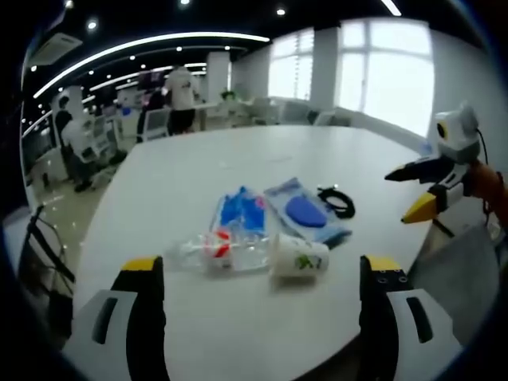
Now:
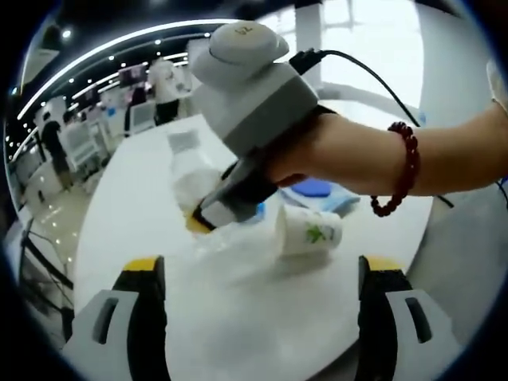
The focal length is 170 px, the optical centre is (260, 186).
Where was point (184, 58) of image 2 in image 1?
[203, 68]
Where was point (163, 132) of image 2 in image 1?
[176, 143]
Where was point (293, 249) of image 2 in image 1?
[284, 272]
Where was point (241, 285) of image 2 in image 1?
[233, 297]
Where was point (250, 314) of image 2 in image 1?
[238, 322]
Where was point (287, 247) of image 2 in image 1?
[278, 270]
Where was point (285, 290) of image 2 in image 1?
[271, 306]
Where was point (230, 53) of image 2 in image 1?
moved
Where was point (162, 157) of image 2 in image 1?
[173, 169]
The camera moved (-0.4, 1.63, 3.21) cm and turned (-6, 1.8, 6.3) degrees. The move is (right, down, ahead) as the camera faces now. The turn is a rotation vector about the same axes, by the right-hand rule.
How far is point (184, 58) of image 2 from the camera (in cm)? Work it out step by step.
Match in image 1: (203, 68)
Lens distortion: too large to triangulate
Estimated depth ≈ 422.0 cm
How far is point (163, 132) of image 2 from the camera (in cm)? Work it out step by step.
Match in image 1: (176, 143)
Lens distortion: too large to triangulate
Estimated depth ≈ 73.9 cm
